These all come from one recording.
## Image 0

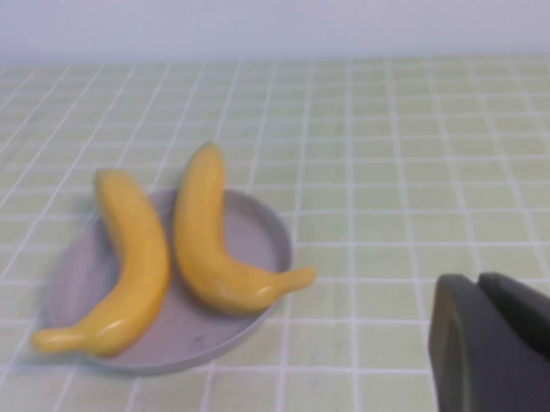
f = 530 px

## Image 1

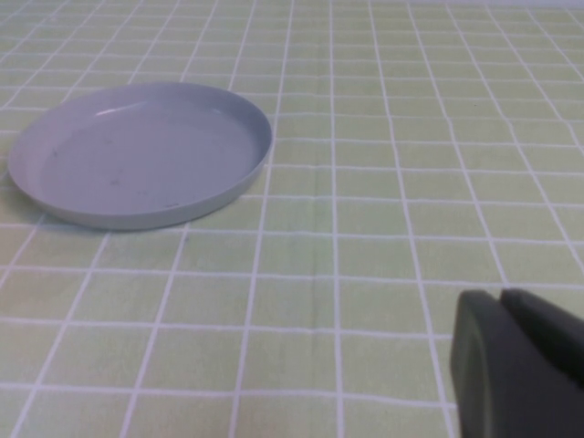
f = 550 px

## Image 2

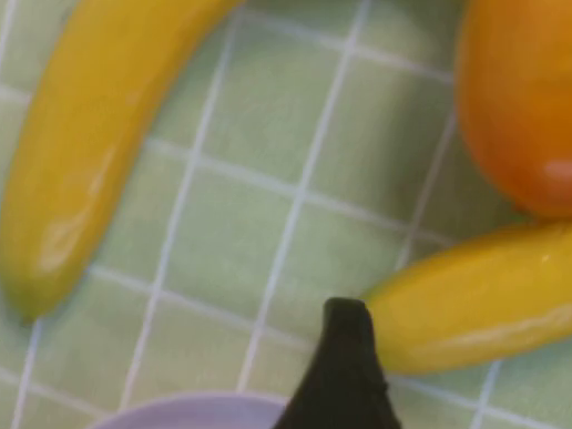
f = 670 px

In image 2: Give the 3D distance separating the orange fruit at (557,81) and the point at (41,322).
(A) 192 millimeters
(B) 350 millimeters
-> A
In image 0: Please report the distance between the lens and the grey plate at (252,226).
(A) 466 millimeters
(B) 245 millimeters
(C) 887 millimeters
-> A
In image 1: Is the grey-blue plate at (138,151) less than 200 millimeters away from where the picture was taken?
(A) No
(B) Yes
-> A
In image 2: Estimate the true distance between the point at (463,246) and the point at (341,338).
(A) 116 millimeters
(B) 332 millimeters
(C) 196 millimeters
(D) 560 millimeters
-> A
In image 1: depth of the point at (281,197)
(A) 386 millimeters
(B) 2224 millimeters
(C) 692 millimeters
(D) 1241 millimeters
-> A
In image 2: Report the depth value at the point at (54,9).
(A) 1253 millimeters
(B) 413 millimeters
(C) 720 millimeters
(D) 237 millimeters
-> D
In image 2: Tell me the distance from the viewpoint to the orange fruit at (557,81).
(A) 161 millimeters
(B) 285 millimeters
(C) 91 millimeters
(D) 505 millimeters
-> A
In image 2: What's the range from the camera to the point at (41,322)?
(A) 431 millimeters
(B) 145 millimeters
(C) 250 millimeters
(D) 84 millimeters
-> C
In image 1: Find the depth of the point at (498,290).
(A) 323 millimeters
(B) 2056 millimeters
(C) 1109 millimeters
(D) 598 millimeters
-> A
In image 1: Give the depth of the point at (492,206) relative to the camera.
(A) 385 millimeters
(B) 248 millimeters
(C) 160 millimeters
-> A
